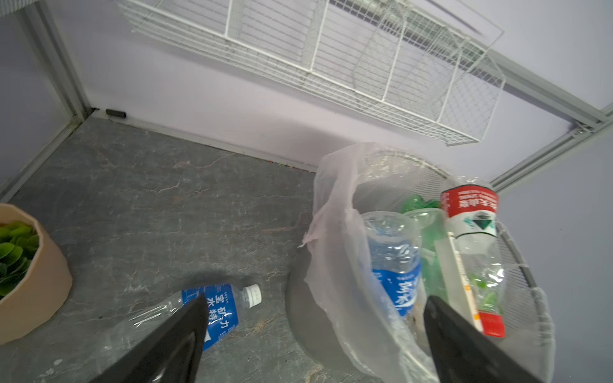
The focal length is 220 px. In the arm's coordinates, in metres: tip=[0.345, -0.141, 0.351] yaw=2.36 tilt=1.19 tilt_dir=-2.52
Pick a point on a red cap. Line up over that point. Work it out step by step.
Red cap: at (492, 322)
Going straight down, the gripper lands at: (226, 362)
Offset right in the picture: about 0.214 m
Offset up in the picture: about 0.016 m
Picture right, in the arm's axes = (cos(yaw), sin(yaw)) = (cos(2.36), sin(2.36)) = (-0.710, 0.704)
Picture up, in the arm's axes = (-sin(yaw), cos(yaw)) = (-0.704, -0.710)
Move = offset right * picture right + offset up * picture up = 0.214 * (-0.710, 0.704) + 0.016 * (-0.704, -0.710) = (-0.163, 0.139) m
Goal = tip + move = (0.345, -0.141) + (-0.163, 0.139) = (0.182, -0.002) m
Distance to move = sqrt((-0.163)^2 + 0.139^2) = 0.214 m
Lined up to begin with (within 0.02 m)? 0.214 >= 0.02, so no
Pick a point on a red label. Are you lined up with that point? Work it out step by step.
Red label: at (467, 198)
Going straight down, the gripper lands at: (226, 362)
Offset right in the picture: about 0.213 m
Offset up in the picture: about 0.133 m
Picture right, in the arm's axes = (cos(yaw), sin(yaw)) = (cos(2.36), sin(2.36)) = (-0.710, 0.704)
Picture up, in the arm's axes = (-sin(yaw), cos(yaw)) = (-0.704, -0.710)
Move = offset right * picture right + offset up * picture up = 0.213 * (-0.710, 0.704) + 0.133 * (-0.704, -0.710) = (-0.245, 0.056) m
Goal = tip + move = (0.345, -0.141) + (-0.245, 0.056) = (0.100, -0.085) m
Distance to move = sqrt((-0.245)^2 + 0.056^2) = 0.251 m
Lined up (within 0.02 m)? 0.251 >= 0.02, so no
